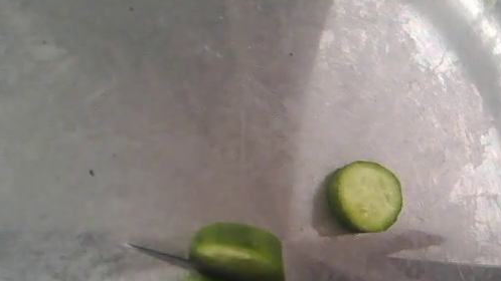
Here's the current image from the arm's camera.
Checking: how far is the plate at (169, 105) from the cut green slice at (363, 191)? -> 5.5 cm
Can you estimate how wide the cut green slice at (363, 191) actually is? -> 2.1 cm
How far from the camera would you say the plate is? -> 12.6 cm
